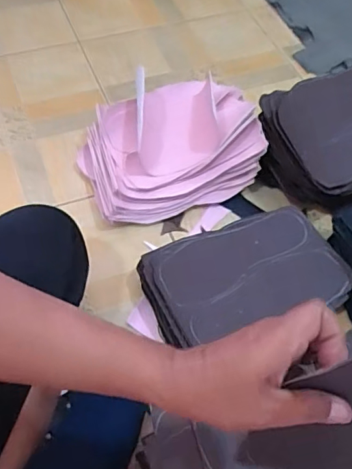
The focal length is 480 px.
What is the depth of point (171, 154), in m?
0.752
